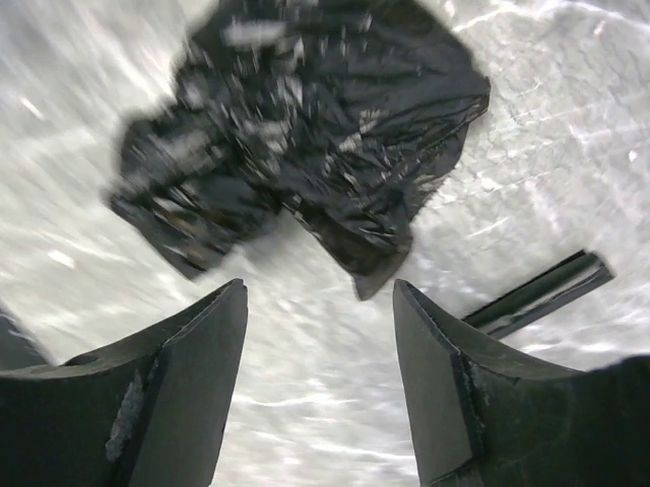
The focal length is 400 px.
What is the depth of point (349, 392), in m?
0.302
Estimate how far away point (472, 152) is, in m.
0.247
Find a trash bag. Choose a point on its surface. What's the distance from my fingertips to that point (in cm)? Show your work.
Where the fingertips would meet: at (318, 291), depth ~ 14.9 cm
Trash bag: at (328, 111), depth ~ 19.2 cm
Forward = object depth - fingertip depth = 19.2 - 14.9 = 4.3 cm
Right of the fingertips ~ 0.3 cm
Down from the fingertips ~ -8.1 cm
Total distance = sqrt(forward**2 + right**2 + down**2) = sqrt(4.3**2 + 0.3**2 + (-8.1)**2) = 9.2 cm
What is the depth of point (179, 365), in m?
0.086
